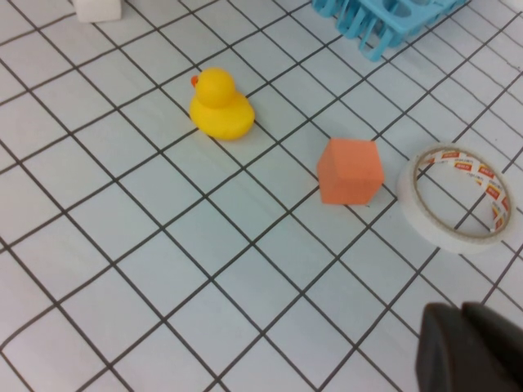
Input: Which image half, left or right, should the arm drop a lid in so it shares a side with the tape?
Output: right
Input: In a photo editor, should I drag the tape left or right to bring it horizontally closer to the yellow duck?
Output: left
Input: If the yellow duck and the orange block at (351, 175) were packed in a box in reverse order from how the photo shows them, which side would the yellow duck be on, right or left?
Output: right
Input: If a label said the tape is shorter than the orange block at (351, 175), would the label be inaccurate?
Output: yes
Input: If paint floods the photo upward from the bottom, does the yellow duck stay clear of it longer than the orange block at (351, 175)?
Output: yes
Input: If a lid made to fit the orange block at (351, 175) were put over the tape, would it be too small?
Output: yes
